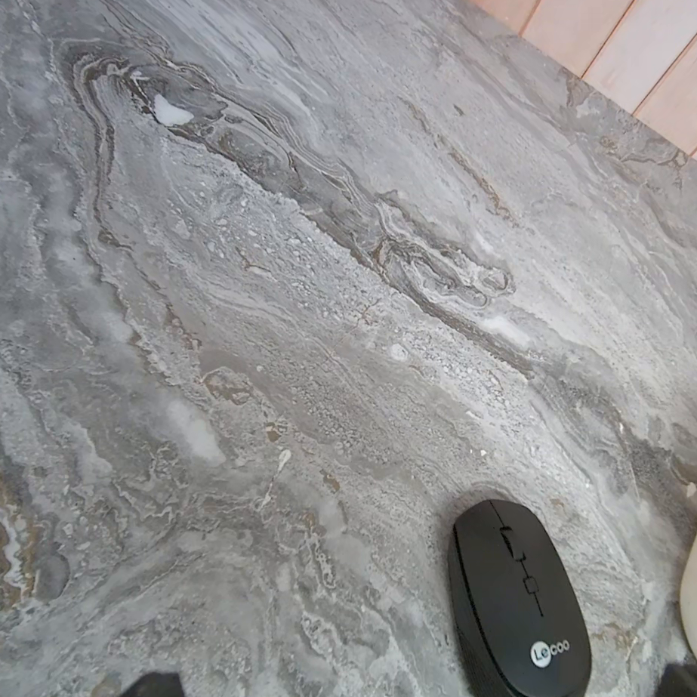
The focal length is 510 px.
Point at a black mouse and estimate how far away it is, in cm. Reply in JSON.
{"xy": [516, 606], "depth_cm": 21.7}
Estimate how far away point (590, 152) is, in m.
0.438
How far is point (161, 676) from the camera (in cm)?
8.9
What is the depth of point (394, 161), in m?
0.334
